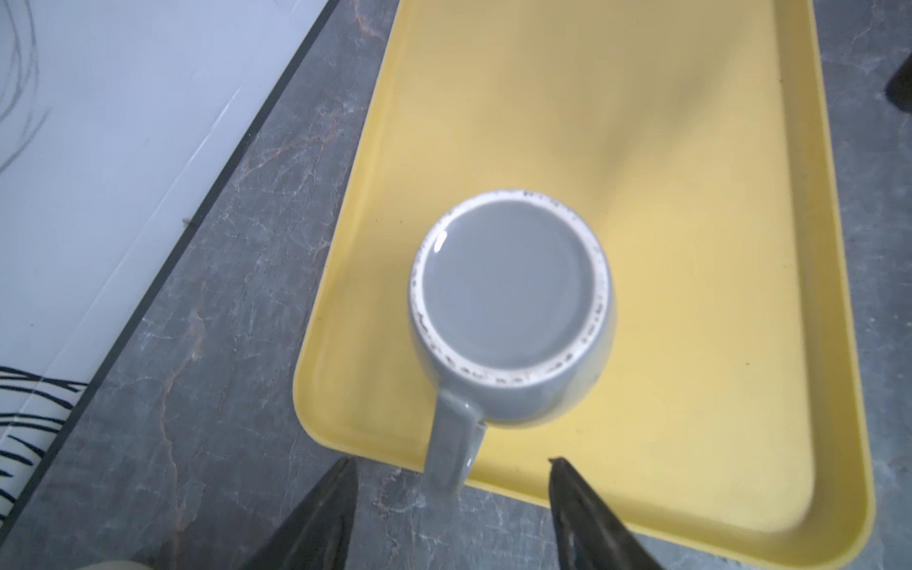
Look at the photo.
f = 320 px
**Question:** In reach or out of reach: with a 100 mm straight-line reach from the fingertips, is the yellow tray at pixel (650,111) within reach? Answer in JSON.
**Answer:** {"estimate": false}

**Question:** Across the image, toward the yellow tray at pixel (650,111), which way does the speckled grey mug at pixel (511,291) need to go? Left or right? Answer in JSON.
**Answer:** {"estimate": "right"}

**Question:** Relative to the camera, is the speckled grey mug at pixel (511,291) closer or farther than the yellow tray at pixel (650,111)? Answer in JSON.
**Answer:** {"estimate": "closer"}

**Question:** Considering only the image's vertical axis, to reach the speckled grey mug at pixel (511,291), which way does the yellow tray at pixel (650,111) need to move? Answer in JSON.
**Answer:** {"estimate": "down"}

